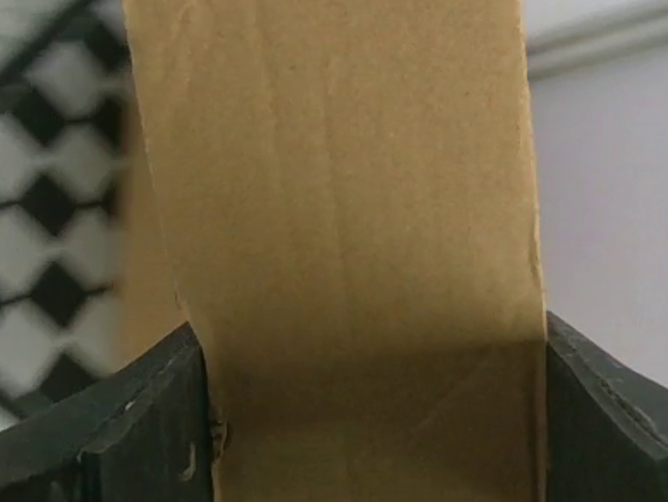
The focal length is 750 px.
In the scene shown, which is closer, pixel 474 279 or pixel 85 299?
pixel 474 279

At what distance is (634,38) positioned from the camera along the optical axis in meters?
0.55

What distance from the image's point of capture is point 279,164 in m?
0.11

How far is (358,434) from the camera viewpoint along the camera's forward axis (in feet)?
0.39

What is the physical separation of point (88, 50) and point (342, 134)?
388mm

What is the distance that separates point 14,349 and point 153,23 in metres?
0.33

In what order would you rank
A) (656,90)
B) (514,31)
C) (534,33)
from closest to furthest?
(514,31) < (656,90) < (534,33)

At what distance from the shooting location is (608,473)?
0.283 feet

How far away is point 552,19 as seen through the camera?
1.851ft

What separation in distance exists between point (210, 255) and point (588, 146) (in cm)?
50.1

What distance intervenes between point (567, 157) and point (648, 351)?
0.16m

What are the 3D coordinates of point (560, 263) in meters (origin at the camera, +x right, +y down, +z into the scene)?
(0.172, 0.010, 0.552)

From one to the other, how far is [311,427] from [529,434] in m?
0.04

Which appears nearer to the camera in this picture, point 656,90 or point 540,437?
point 540,437

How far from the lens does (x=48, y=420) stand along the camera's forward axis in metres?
0.09

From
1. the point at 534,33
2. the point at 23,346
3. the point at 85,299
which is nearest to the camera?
the point at 23,346

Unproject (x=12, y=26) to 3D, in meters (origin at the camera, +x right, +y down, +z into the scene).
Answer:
(-0.186, -0.131, 0.439)

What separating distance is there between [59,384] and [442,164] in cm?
35.4

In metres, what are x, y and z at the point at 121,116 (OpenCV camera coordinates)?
(-0.131, -0.084, 0.465)

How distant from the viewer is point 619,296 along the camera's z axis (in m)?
0.52

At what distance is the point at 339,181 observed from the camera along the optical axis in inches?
4.42

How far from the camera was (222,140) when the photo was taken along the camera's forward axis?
0.367ft

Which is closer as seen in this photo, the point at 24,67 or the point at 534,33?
the point at 24,67
